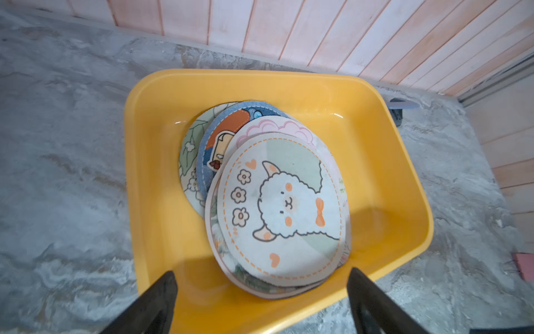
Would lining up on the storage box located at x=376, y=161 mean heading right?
yes
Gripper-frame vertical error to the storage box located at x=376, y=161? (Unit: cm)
3.9 centimeters down
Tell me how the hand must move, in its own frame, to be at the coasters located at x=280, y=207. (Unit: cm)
2.1 centimeters right, 5.9 centimeters down, 12.7 centimeters forward
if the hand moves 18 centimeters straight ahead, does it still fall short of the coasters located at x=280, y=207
no
